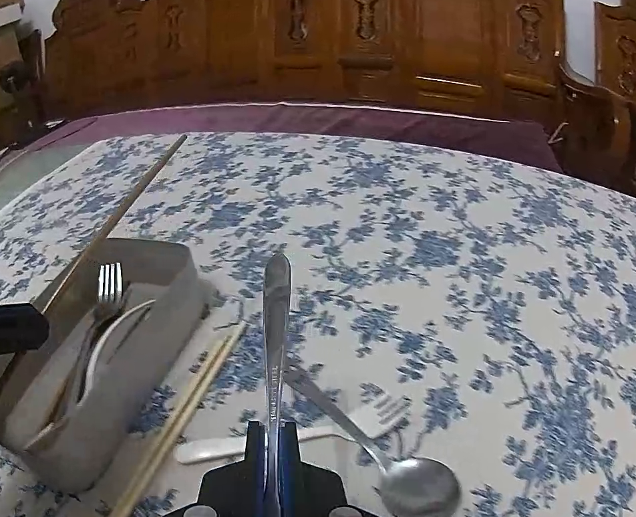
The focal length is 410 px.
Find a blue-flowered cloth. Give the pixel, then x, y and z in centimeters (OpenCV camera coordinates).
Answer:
[508, 318], at (16.1, 4.4, 31.8)

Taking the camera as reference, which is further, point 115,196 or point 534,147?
point 534,147

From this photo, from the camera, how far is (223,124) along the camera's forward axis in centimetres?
112.3

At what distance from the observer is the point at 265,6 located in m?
1.192

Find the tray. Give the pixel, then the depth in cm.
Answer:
(167, 258), 34.1 cm

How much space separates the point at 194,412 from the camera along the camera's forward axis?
0.844 ft

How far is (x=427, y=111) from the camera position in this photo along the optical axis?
1.120 meters

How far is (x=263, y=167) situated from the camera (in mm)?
570

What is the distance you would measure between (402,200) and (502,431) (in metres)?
0.300

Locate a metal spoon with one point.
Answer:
(275, 318)

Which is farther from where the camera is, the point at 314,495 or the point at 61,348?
the point at 61,348

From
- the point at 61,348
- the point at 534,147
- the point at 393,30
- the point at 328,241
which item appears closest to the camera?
the point at 61,348

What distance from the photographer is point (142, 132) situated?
3.893 feet

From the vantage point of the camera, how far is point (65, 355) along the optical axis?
0.302m

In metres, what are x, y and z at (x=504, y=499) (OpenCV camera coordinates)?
(0.117, 0.136, 0.197)

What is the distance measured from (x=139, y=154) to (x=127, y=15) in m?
1.141

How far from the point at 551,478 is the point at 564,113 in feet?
3.375

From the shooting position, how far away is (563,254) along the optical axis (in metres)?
0.390

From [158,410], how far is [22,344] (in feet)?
0.429

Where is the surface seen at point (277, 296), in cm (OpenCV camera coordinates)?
(-1.5, 1.4, 15.1)

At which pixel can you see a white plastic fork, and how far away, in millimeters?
[381, 423], 242 millimeters
